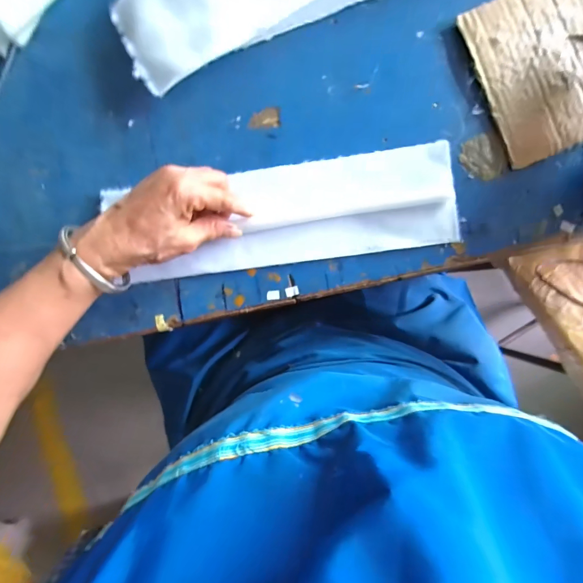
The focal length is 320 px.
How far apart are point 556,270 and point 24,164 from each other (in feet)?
2.336

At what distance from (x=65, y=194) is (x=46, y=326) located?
163 mm

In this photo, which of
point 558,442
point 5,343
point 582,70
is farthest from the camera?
point 582,70

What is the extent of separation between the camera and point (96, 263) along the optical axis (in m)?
0.233

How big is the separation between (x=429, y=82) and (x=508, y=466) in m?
0.314

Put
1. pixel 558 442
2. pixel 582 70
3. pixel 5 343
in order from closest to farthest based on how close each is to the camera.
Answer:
pixel 558 442 < pixel 5 343 < pixel 582 70

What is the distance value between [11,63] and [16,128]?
6.1cm

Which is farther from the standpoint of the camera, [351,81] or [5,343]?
[351,81]

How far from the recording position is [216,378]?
38.2 cm

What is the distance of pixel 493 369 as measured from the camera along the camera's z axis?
0.346 meters

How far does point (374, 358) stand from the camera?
0.318 metres

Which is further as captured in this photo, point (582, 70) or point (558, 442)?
point (582, 70)

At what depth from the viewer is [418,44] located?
11.78 inches

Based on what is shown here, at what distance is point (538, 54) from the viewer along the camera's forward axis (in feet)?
0.945

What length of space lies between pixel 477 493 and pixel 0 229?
451mm

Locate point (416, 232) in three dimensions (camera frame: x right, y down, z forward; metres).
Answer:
(0.115, -0.055, 0.300)

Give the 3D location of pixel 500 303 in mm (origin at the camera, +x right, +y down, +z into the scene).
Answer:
(529, 29, 823)

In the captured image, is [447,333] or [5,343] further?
[447,333]

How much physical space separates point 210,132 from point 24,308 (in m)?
0.217

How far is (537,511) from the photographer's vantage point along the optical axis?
0.143 m

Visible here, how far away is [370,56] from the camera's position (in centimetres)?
30.2

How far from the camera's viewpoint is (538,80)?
289 millimetres

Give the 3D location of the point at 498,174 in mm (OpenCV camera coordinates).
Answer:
(190, -107, 298)
